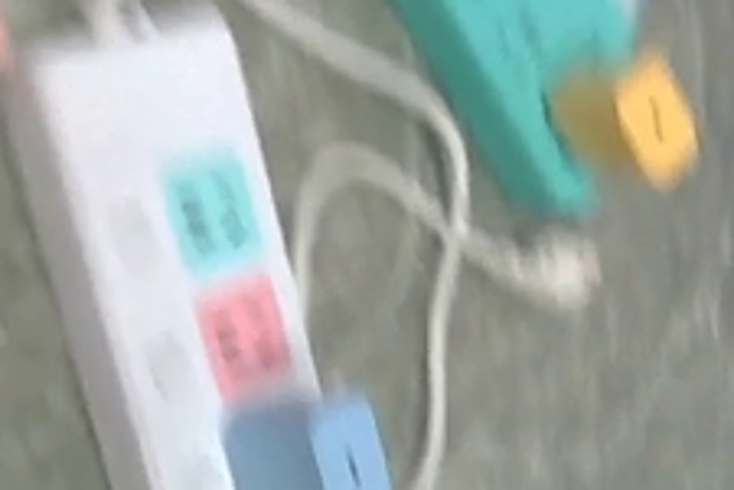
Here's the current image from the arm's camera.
(1) Suppose I mirror this picture across its horizontal axis. Would the yellow plug then appear on the left or right?
Solution: Right
(2) From the camera's view, can you rule out the yellow plug being to the left of the white power strip?
Solution: Yes
(3) Of the left or right border of the picture, which does the white power strip sit nearer to?
Solution: Left
